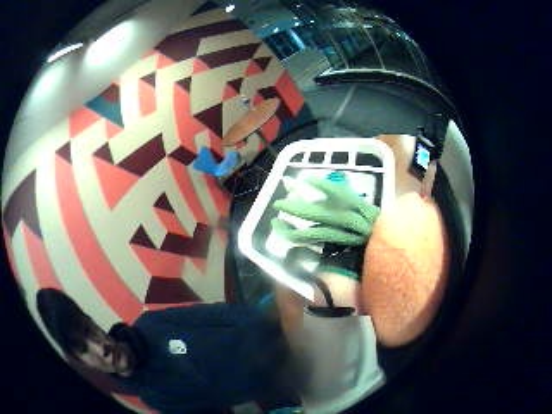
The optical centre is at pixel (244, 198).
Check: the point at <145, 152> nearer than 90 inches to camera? yes
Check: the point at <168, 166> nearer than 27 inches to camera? no
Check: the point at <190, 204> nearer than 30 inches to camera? no
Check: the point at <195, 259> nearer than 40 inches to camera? no
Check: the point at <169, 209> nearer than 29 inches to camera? no
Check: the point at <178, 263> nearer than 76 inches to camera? yes
